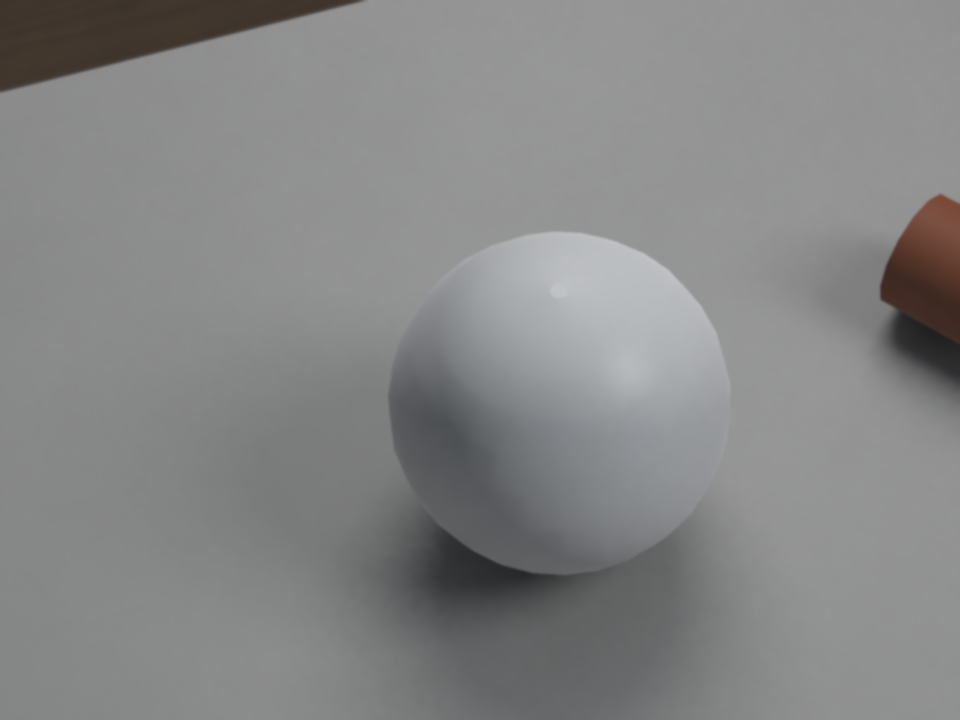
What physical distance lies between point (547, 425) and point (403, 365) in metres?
0.033

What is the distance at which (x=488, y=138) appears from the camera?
1.663ft

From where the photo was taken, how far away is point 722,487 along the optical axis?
0.446 meters

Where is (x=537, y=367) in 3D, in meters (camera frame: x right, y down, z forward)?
(0.010, 0.001, 0.390)

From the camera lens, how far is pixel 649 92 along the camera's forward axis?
51.5 cm

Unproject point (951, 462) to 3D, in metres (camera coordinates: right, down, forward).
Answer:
(0.092, 0.020, 0.448)

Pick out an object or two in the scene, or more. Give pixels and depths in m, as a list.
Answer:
- ball (559, 403): 0.390 m

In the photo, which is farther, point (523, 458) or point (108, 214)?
point (108, 214)

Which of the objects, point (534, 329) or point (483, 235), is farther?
point (483, 235)

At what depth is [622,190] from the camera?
49.6cm

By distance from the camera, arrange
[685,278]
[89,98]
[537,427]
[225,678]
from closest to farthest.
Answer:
[537,427], [225,678], [685,278], [89,98]

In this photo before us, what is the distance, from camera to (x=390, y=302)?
478 mm

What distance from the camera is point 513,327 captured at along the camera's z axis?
39.4 cm

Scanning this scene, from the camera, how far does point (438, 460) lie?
0.400 metres

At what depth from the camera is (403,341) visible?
0.414 meters

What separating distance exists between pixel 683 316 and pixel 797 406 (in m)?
0.063

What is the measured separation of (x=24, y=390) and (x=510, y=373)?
122mm

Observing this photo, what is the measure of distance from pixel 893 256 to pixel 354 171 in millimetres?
120
